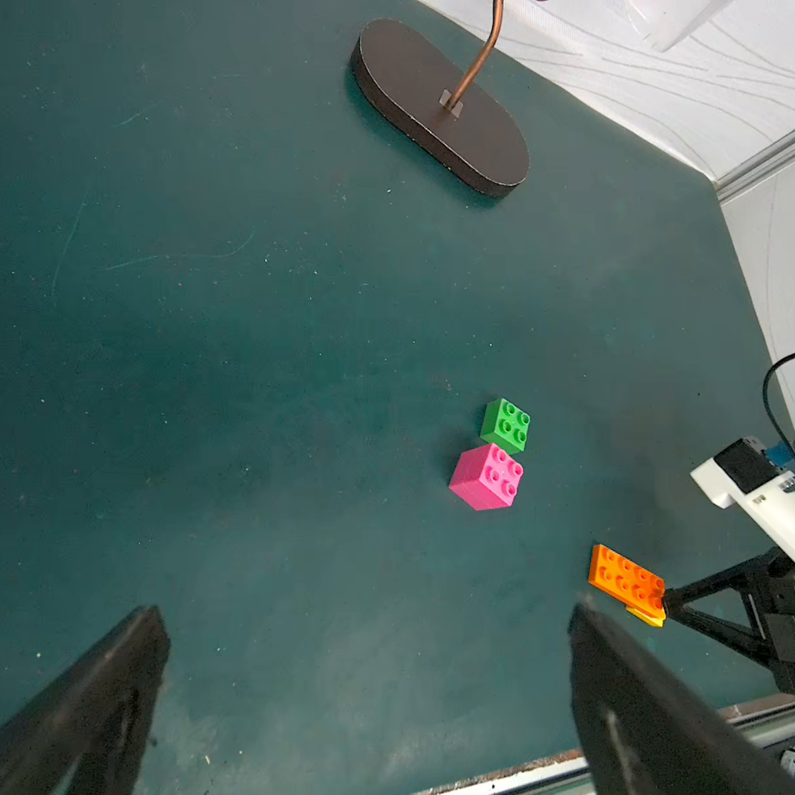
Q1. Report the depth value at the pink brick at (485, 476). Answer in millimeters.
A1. 311 millimeters.

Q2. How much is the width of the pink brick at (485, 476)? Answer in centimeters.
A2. 4.6 centimeters.

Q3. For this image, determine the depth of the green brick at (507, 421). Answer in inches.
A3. 14.0 inches.

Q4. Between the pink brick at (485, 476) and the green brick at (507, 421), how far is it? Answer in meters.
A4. 0.063 meters.

